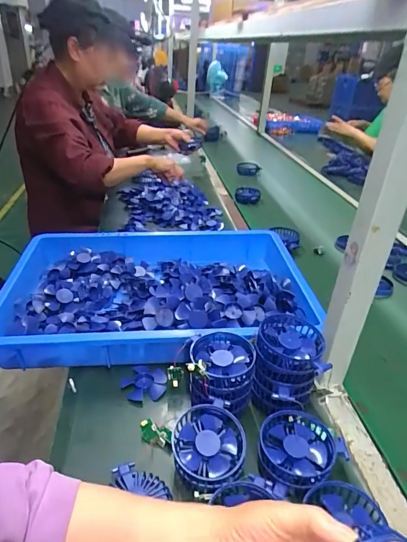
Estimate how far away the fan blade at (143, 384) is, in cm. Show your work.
Opposite edges: (120, 384), (166, 384)
Physical size ≈ 7.5 cm
Apparent size = 166 - 120 = 46 px
Focal length ≈ 370 px
Depth = focal length × physical size / apparent size = 370 × 7.5 / 46 = 60.3 cm
